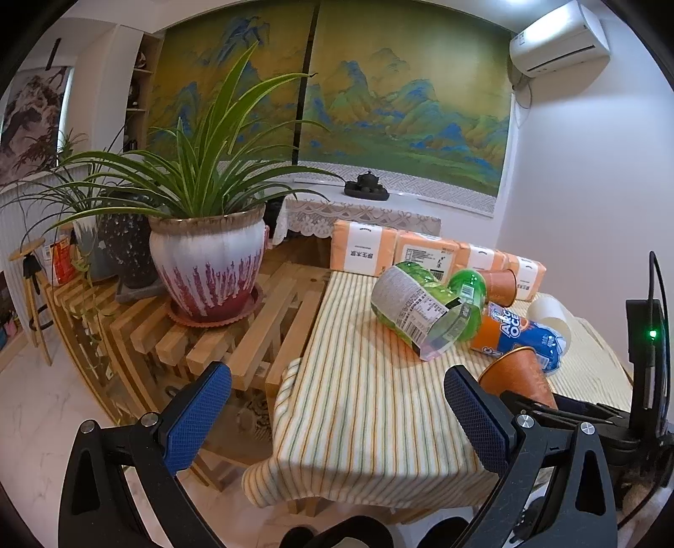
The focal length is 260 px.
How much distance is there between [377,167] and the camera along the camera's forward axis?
63.60 inches

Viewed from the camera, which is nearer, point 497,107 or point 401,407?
point 401,407

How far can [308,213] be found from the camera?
1.105 m

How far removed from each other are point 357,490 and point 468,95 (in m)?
2.047

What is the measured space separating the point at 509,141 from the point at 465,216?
2.293ft

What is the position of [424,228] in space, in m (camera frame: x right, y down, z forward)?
(0.369, -0.250, 1.050)

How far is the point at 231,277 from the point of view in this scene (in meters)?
0.278

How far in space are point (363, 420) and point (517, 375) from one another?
14.3 cm

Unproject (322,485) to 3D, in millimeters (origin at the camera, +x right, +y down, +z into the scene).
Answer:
(-13, 158, 162)

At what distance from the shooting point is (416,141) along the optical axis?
1.488 meters

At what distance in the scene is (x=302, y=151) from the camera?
5.282 ft

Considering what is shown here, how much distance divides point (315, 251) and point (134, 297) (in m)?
1.040

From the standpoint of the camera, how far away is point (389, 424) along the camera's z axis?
197mm

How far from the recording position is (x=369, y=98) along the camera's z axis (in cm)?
138.5

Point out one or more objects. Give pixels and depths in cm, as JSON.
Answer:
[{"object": "potted plant", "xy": [207, 261], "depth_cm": 24.8}]

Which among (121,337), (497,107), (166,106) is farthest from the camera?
(166,106)

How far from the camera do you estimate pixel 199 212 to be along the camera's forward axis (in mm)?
256

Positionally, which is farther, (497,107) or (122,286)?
(497,107)
